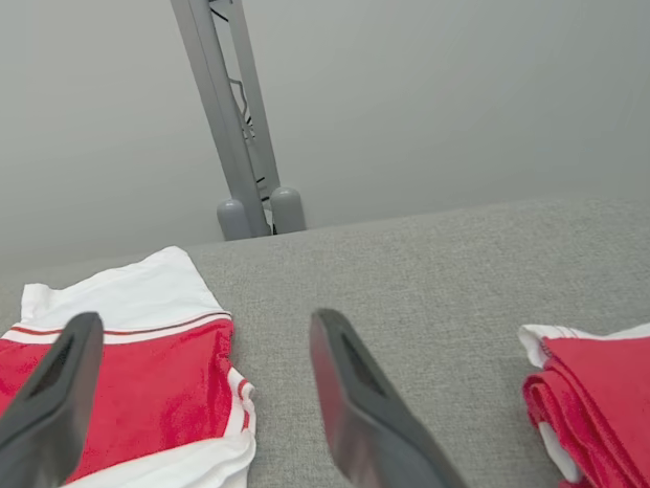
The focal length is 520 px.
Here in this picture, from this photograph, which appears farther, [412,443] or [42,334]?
[42,334]

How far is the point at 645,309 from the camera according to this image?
29.7 centimetres

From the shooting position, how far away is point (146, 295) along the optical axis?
1.150ft

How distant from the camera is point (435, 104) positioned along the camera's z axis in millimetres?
624

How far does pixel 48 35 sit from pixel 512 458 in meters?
0.578

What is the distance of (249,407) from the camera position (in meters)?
0.258

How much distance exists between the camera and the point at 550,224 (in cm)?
36.7

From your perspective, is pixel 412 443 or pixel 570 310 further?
pixel 570 310

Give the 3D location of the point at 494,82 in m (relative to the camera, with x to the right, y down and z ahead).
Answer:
(0.177, -0.175, 0.608)

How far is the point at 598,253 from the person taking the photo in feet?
1.107

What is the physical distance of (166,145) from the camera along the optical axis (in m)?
0.629

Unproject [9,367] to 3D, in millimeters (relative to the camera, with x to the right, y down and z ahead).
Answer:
(-198, 80, 293)

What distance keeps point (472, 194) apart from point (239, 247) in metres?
0.401

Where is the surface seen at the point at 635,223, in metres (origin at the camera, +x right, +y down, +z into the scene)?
(0.182, -0.013, 0.358)

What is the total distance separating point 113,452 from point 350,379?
0.666 feet

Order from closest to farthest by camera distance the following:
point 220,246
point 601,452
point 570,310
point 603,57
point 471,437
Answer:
point 601,452 → point 471,437 → point 570,310 → point 220,246 → point 603,57

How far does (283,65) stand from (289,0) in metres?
0.070

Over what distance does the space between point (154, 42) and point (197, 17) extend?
0.186 feet

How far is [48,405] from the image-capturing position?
2.82 inches

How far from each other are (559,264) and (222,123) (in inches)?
16.42

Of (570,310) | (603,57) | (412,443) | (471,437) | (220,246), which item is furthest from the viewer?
(603,57)

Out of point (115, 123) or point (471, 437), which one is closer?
point (471, 437)

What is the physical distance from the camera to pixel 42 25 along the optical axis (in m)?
0.516
